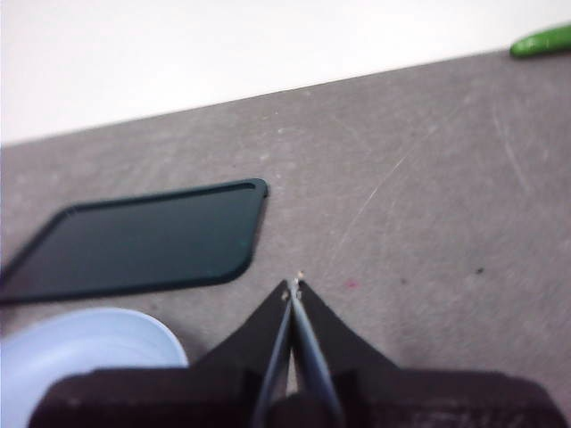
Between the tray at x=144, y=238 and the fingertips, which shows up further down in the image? the fingertips
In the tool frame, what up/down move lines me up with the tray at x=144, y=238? down 3.9in
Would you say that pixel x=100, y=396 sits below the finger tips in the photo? yes
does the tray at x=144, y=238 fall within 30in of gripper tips yes
